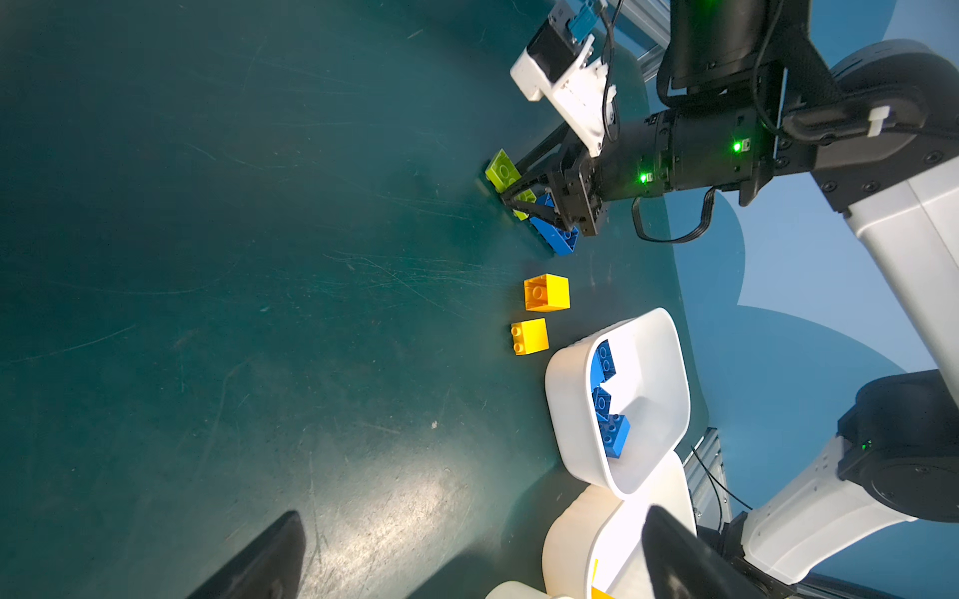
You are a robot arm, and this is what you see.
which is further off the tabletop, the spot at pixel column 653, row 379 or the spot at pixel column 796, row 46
the spot at pixel column 796, row 46
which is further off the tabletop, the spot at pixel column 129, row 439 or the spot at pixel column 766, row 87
the spot at pixel column 766, row 87
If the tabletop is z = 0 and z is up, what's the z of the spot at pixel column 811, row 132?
228 mm
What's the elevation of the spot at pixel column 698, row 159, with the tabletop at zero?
175 mm
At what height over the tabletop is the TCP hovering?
166 mm
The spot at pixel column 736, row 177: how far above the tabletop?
192 mm
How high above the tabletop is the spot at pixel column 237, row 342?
0 mm
